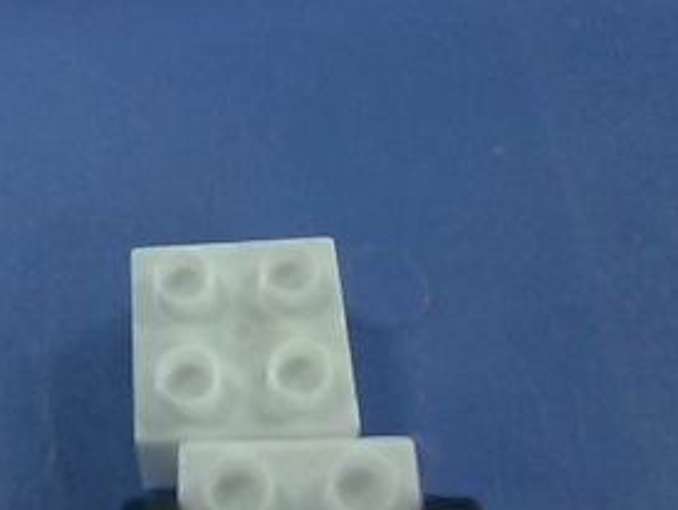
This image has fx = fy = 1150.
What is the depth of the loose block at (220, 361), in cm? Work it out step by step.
Actual size ≈ 3.2 cm
Edge pixels: (133, 366), (350, 354)
Size in the image = sqrt((350 - 133)^2 + (366 - 354)^2) = 217 px
Depth = focal length * actual size / size in the image = 1150 * 3.2 / 217 = 17.0 cm
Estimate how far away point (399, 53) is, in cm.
22.9
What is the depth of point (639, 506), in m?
0.18
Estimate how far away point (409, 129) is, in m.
0.22
